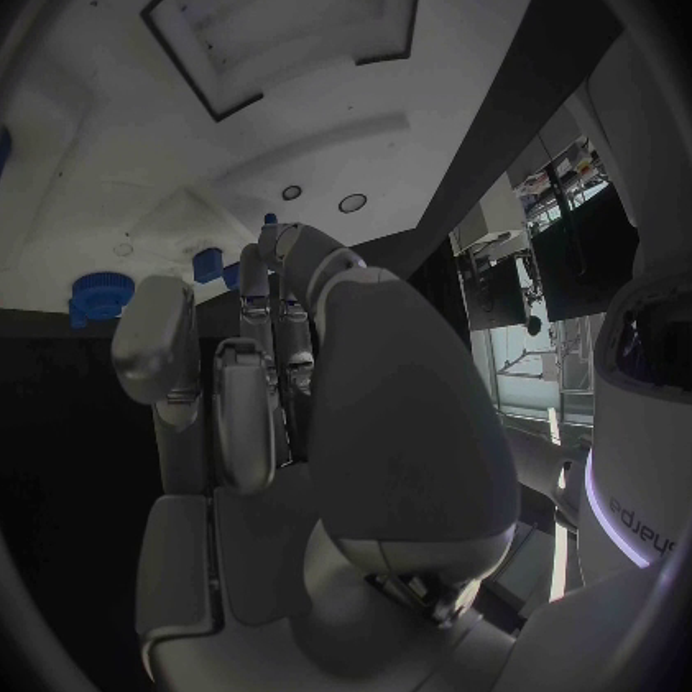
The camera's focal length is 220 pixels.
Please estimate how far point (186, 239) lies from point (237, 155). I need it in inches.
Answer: Around 2.8 in.
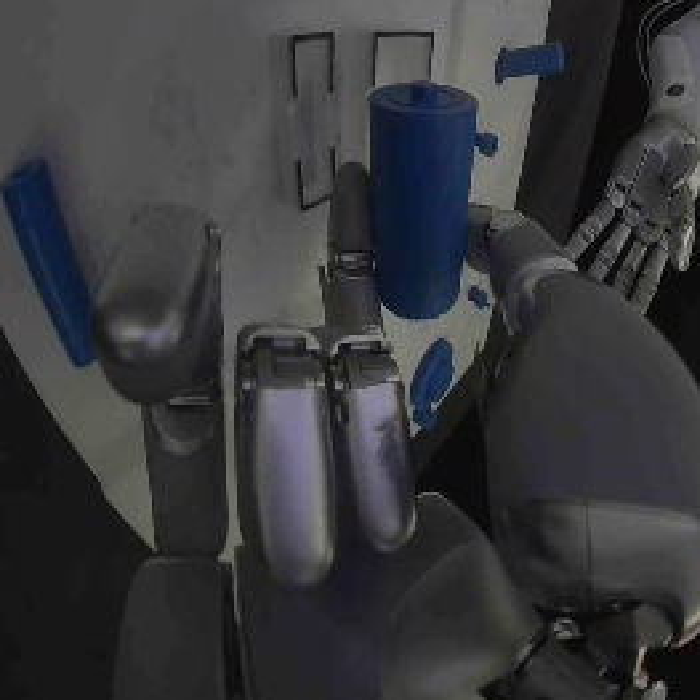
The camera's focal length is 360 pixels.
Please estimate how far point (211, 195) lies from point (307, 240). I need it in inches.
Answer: Around 2.1 in.
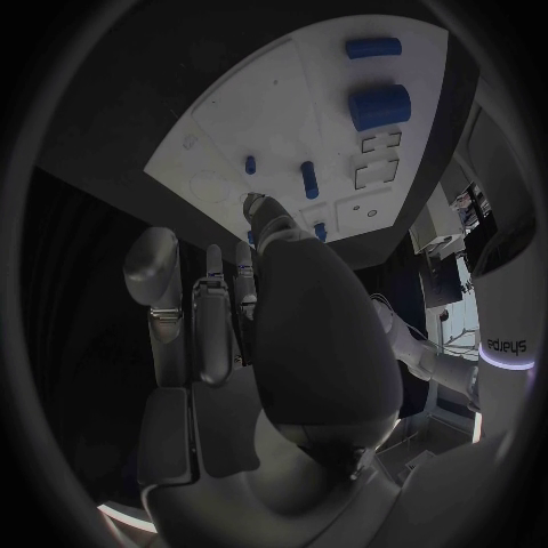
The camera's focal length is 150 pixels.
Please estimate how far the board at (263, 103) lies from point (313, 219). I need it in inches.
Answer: Around 8.6 in.
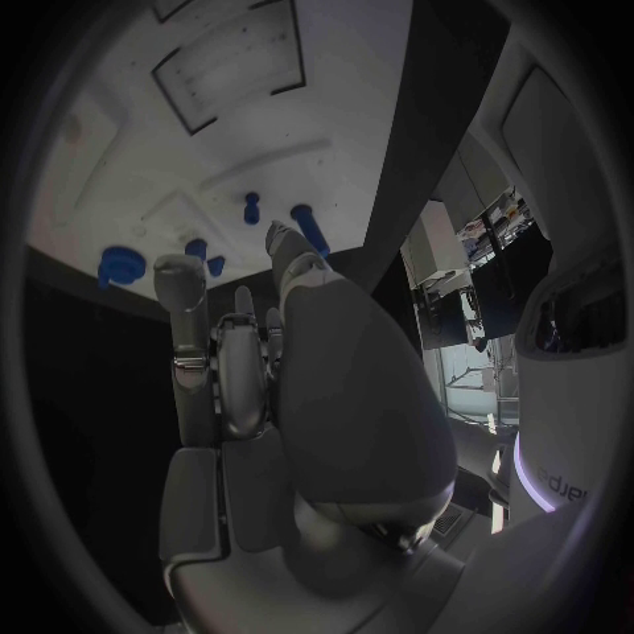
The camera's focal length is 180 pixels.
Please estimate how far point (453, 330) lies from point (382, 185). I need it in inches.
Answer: Around 64.2 in.
